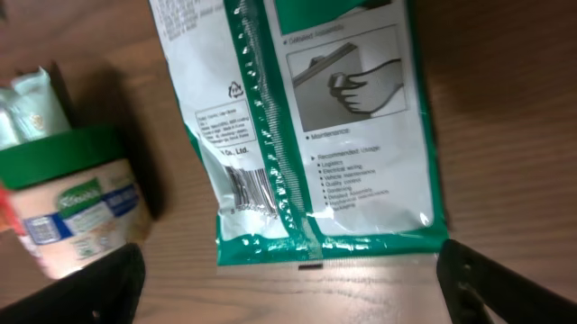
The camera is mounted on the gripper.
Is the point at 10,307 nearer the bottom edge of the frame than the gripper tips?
Yes.

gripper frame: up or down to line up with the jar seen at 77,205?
Down.

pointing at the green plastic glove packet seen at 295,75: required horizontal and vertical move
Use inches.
0.2 inches right and 2.0 inches up.

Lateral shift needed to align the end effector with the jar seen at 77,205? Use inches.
4.7 inches left.

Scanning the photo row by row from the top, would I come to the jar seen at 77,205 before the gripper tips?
Yes.

